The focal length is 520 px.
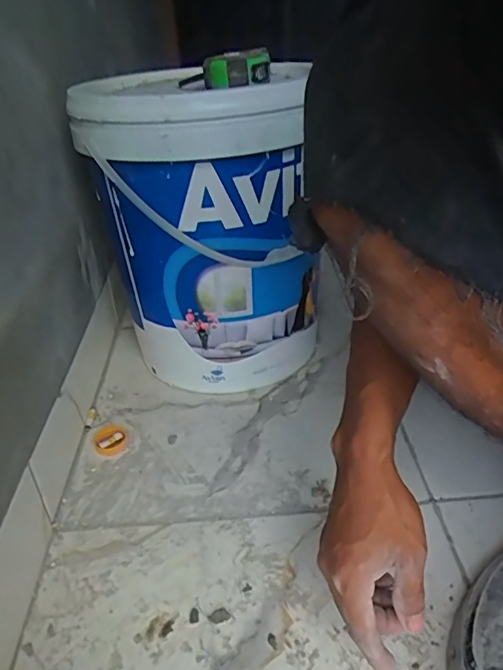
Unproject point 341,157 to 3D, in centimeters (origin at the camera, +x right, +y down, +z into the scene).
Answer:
(3.7, -7.2, 21.1)

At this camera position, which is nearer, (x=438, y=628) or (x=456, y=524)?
(x=438, y=628)

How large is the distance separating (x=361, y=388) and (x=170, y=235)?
0.285m

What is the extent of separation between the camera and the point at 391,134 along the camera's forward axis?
0.203m

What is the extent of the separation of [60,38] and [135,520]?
1.861 ft

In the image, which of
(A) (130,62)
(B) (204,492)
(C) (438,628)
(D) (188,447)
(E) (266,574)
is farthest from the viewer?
(A) (130,62)

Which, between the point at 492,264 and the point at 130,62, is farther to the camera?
the point at 130,62

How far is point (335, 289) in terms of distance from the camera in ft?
2.660

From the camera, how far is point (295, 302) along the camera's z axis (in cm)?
65.8

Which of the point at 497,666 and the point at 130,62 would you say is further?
the point at 130,62

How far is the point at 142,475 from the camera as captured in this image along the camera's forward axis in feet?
1.919

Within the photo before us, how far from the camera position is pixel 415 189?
0.210 m

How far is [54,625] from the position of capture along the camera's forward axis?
44.3 centimetres

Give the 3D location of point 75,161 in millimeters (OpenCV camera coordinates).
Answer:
(-243, -240, 714)

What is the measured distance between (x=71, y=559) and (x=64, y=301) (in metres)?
0.283

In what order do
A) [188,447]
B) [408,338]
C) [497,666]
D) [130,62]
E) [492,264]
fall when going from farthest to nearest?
[130,62]
[188,447]
[497,666]
[408,338]
[492,264]

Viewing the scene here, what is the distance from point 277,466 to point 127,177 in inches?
13.89

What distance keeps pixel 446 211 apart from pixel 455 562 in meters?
0.373

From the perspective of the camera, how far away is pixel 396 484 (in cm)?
37.1

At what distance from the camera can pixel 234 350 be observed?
65.4cm

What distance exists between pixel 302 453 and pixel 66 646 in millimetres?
296

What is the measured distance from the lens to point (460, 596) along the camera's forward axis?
0.441 meters

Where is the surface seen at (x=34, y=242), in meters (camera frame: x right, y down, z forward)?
(-0.230, -0.098, 0.545)
